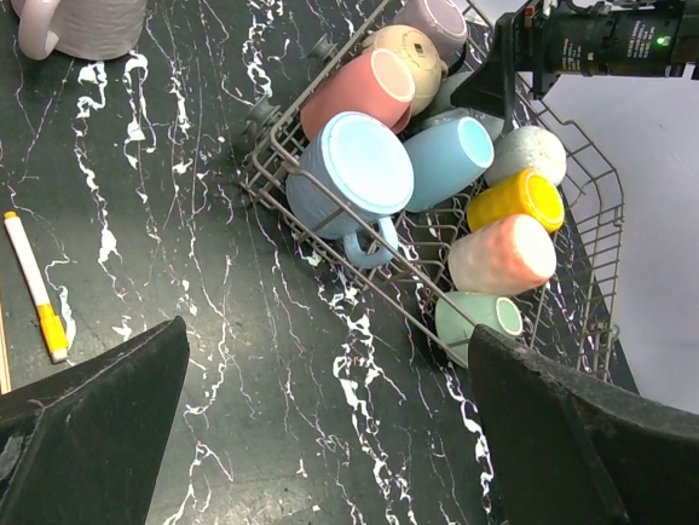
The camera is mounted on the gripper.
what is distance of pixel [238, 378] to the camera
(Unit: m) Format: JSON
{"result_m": 0.393}
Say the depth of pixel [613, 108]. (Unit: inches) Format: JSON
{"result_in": 30.7}
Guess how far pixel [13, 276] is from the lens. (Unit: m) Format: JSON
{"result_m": 0.322}
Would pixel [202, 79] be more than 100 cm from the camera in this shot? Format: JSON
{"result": false}
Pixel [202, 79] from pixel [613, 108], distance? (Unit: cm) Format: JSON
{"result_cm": 65.6}
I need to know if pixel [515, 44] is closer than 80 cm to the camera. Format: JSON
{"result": true}
